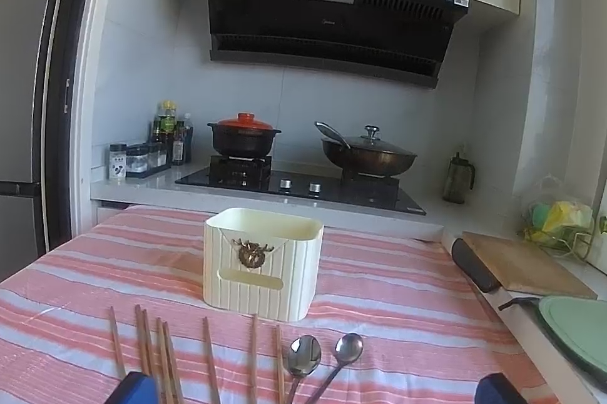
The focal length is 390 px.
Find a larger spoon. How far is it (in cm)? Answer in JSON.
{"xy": [302, 356], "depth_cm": 44.7}
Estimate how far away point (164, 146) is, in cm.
128.2
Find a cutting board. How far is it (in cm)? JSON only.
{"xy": [521, 266], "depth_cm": 69.1}
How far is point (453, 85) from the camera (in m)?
1.39
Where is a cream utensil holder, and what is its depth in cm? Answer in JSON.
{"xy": [260, 257], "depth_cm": 51.6}
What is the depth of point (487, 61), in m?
1.24
